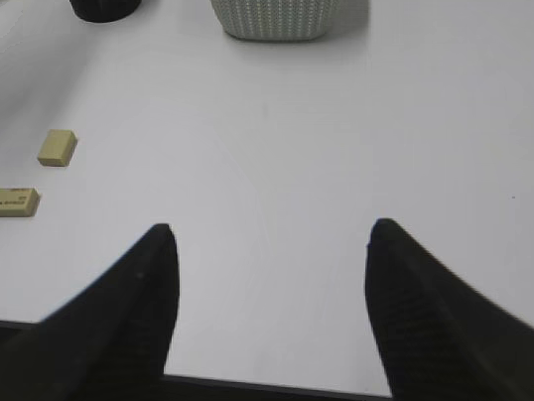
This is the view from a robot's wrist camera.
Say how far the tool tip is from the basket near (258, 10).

389 mm

